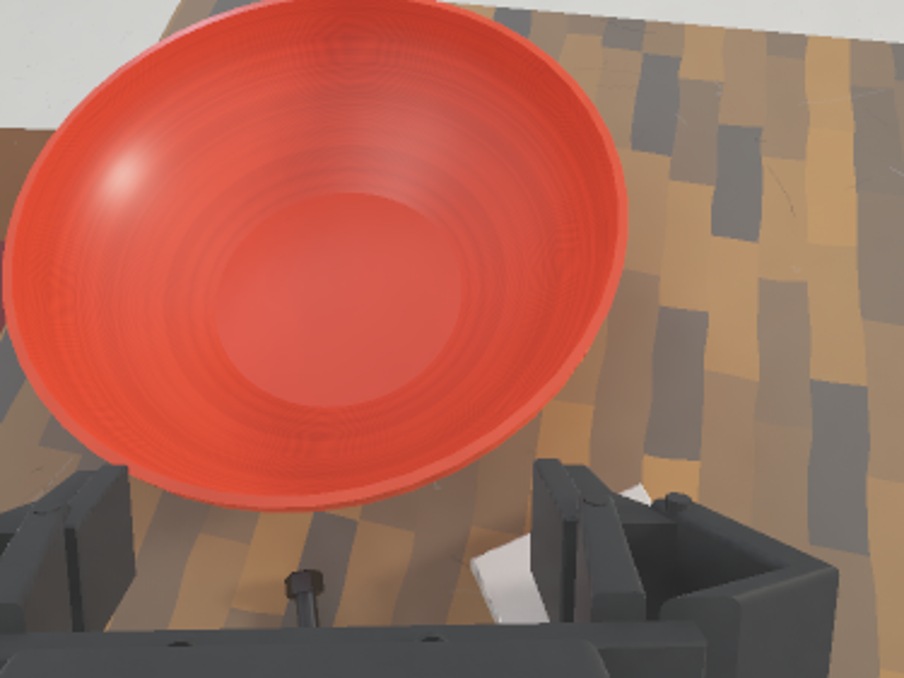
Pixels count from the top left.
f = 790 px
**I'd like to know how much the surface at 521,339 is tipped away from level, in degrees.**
41

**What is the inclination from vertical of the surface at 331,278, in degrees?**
90

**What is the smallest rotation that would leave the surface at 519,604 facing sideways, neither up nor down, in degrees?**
90

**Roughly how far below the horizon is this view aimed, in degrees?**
62

